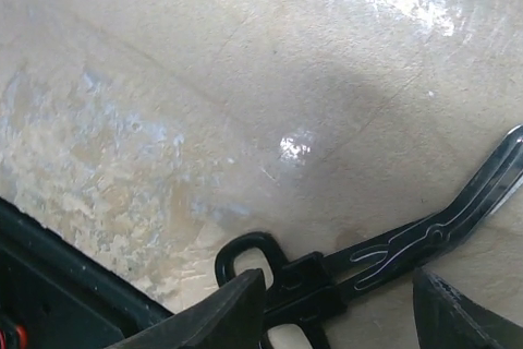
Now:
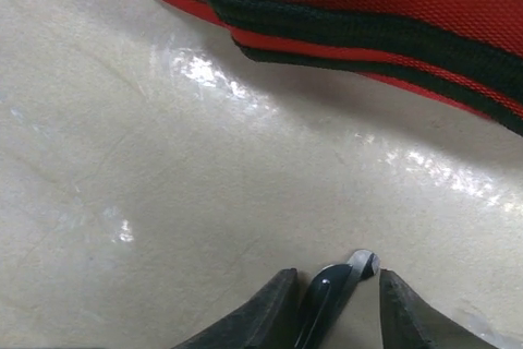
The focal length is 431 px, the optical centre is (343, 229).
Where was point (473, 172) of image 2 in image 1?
out of view
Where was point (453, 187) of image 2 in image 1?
out of view
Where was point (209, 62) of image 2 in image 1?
out of view
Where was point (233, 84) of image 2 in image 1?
out of view
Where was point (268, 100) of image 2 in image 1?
out of view
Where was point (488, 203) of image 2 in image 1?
out of view
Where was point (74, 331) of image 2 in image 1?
[257, 125]
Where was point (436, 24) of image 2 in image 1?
out of view
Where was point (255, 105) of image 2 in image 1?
out of view
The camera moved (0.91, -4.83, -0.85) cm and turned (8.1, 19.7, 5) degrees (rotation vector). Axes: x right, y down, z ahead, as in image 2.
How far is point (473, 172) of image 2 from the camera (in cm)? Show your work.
Match in image 1: out of view, so can't triangulate
Depth ≈ 15.0 cm
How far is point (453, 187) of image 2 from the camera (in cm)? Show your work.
Match in image 1: out of view, so can't triangulate
Depth ≈ 15.0 cm
